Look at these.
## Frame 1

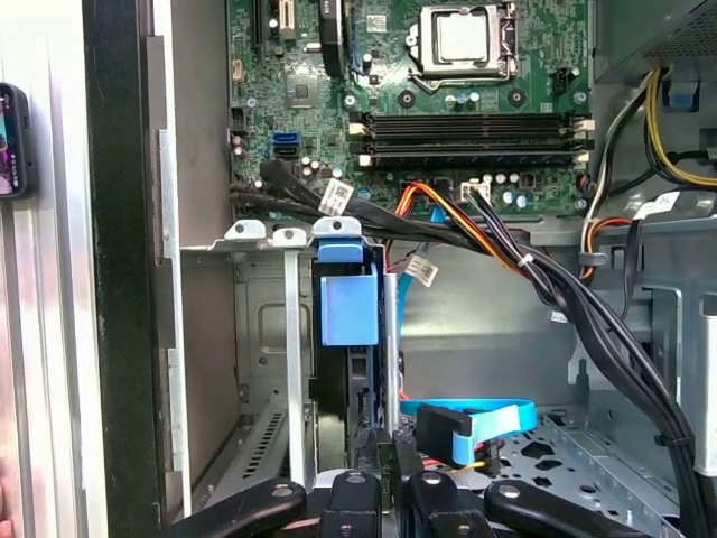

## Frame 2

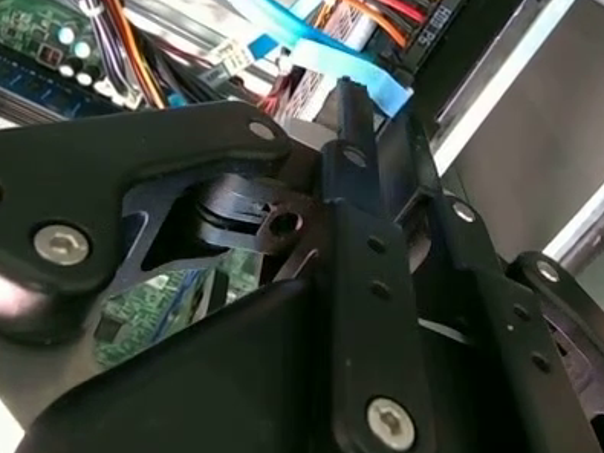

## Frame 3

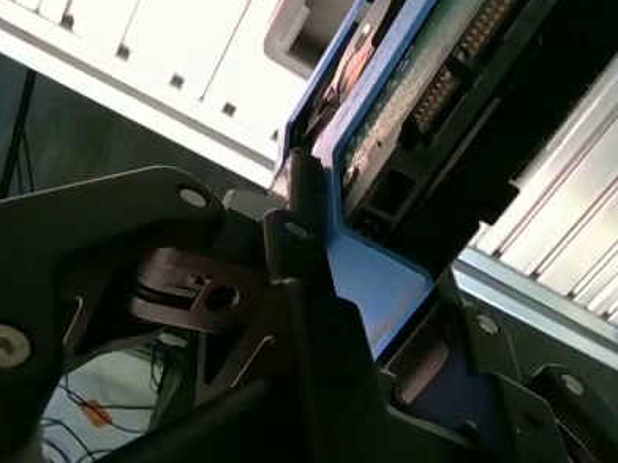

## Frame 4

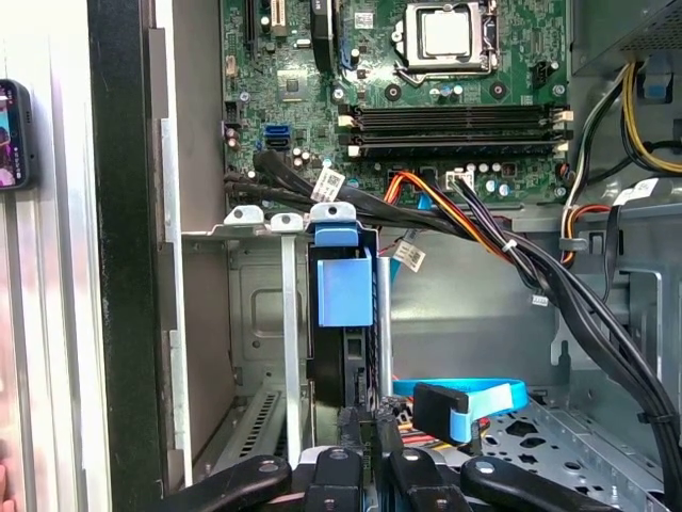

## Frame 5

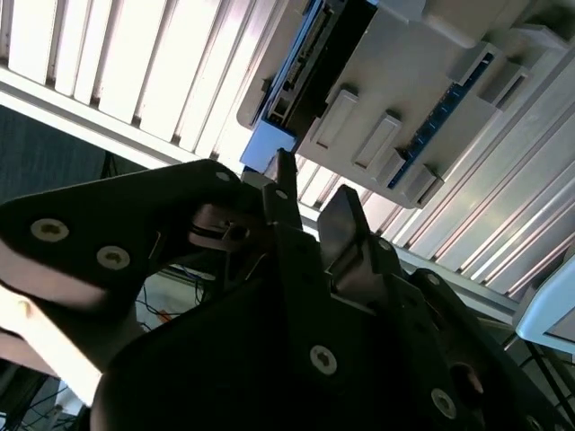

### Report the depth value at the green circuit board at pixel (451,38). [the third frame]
Depth: 12.1 cm.

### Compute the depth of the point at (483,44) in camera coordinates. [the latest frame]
27.4 cm from the camera.

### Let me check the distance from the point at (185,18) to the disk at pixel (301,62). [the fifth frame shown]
Somewhere around 17.9 cm.

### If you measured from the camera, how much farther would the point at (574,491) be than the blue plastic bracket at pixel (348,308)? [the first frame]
Something like 6.4 cm.

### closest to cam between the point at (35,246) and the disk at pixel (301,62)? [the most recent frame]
The point at (35,246).

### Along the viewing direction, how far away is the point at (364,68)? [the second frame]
The point at (364,68) sits about 15.2 cm away.

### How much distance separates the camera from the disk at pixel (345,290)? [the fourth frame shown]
I'd say 16.1 cm.

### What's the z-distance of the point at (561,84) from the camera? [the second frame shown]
I'd estimate 24.1 cm.

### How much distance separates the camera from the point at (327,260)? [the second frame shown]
It's about 8.7 cm away.

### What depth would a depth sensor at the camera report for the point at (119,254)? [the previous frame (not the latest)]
Somewhere near 14.5 cm.

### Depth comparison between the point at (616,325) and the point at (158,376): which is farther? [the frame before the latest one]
Probably the point at (616,325).

